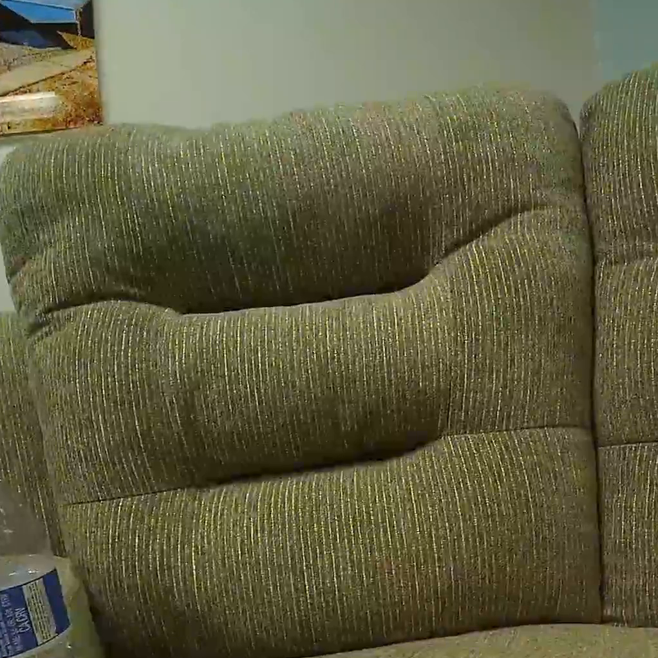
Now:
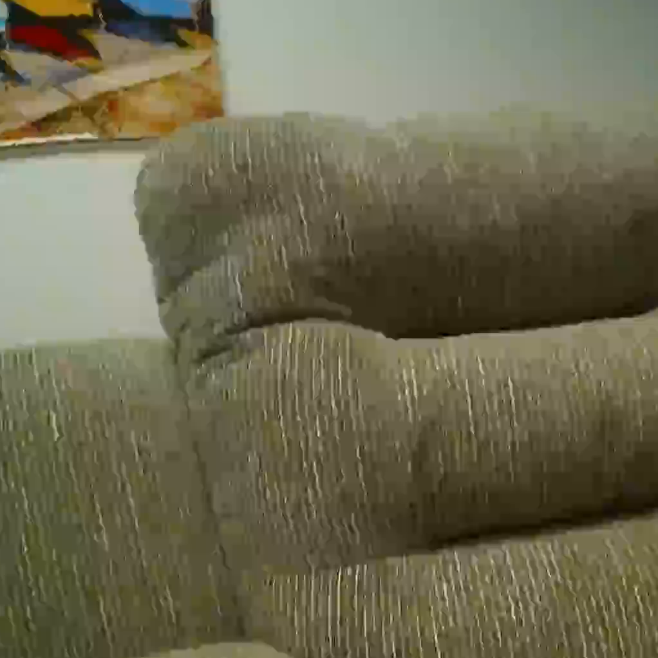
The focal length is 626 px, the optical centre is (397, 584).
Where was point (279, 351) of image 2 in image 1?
[80, 327]
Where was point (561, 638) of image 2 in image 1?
[293, 558]
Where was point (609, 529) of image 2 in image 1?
[345, 472]
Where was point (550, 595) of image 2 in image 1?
[285, 523]
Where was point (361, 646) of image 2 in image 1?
[133, 558]
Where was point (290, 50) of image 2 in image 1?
[165, 45]
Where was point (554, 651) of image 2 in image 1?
[286, 568]
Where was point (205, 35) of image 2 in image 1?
[86, 37]
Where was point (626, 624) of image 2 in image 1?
[341, 548]
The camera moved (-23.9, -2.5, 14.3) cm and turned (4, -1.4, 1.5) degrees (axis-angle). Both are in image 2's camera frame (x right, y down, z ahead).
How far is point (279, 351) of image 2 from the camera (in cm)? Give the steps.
Match in image 1: (80, 327)
Lens distortion: too large to triangulate
Depth ~ 54.6 cm
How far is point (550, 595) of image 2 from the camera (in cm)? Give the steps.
Match in image 1: (285, 523)
Lens distortion: small
With the camera's turn undone = (285, 523) rotated by (-4, 1.4, -1.5) degrees = (300, 570)
Disparity in x = 300 - 550 = -250 px
Pixels from centre = 300 - 397 = -97 px
Depth = (focal length * move right - pixels from centre * move ahead) / disparity = (626 * (-23.9) - (-97) * 14.3) / (-250) = (-14961.4 - (-1387.1)) / (-250) = -13574.3 / (-250) = 54.3 cm
